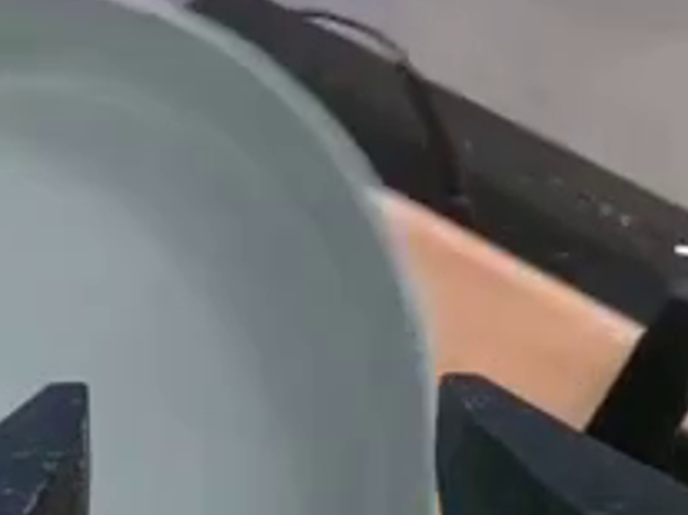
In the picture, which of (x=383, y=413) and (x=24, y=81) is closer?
(x=383, y=413)

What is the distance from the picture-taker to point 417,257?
0.218m

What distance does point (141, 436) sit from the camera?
0.689 ft

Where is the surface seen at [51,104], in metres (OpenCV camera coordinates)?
(-0.062, -0.032, 0.221)

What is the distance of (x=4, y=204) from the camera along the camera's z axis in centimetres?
22.8

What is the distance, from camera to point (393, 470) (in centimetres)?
19.1

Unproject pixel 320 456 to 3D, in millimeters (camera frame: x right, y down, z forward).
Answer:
(-5, 37, 204)

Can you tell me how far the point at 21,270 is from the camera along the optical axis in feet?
0.735

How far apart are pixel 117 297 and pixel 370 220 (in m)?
0.060

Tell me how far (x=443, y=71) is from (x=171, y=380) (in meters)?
1.207

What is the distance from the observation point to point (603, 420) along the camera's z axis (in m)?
0.177

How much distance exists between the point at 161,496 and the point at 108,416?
0.019 metres

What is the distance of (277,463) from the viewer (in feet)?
0.677

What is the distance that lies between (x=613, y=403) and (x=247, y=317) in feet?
0.238

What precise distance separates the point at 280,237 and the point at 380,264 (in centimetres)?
2.5

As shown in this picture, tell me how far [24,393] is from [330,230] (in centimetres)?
7.3

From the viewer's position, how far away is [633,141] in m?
1.324

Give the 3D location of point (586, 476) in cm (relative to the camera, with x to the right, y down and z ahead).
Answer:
(1.8, 1.6, 8.5)

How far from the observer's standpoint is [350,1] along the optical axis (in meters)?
1.432
